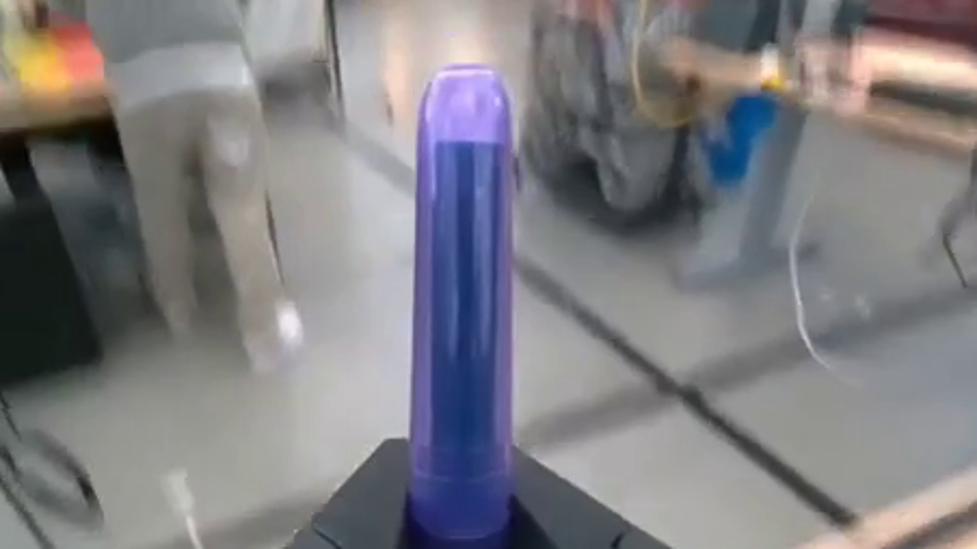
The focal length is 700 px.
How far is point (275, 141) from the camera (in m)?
4.50
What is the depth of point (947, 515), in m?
0.60
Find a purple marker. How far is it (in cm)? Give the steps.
Location: (461, 303)
Opposite edges: (412, 400), (512, 402)
Apparent size = √((512 - 412)² + (402 - 400)²) = 100 px
Physical size ≈ 1.2 cm
Distance = focal length · physical size / apparent size = 700 · 1.2 / 100 = 8.4 cm
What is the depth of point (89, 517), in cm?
184.3
